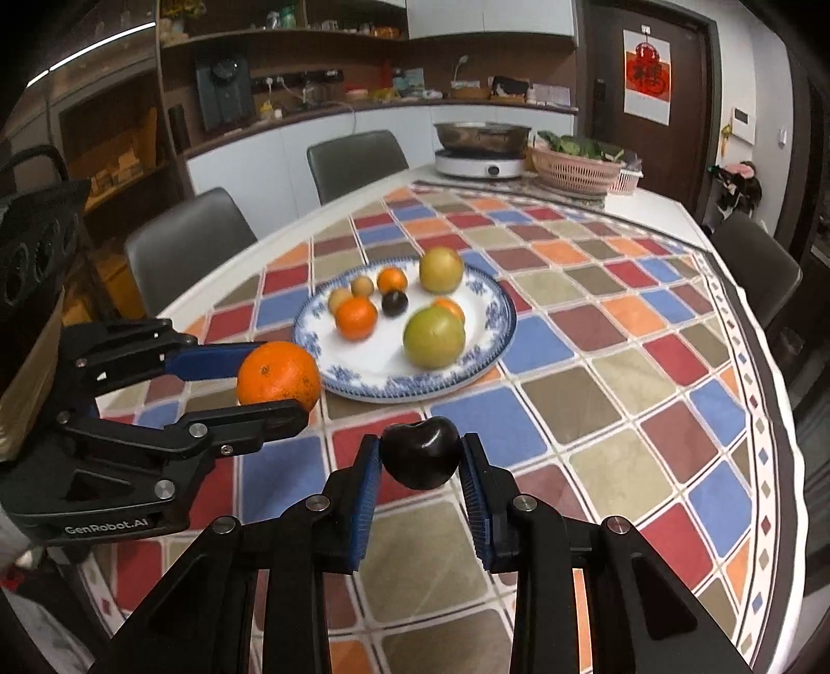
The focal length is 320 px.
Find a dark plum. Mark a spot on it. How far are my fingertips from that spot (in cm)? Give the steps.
Where the fingertips would meet: at (422, 445), depth ~ 12.9 cm
Dark plum: at (420, 454), depth ~ 10.6 cm
Ahead = object depth - fingertip depth = 10.6 - 12.9 = -2.3 cm
Right of the fingertips ~ -0.1 cm
Down from the fingertips ~ -0.4 cm
Total distance = sqrt(ahead**2 + right**2 + down**2) = sqrt((-2.3)**2 + (-0.1)**2 + (-0.4)**2) = 2.3 cm
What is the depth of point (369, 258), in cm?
42.5
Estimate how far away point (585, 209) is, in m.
0.563
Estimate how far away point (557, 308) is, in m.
0.318
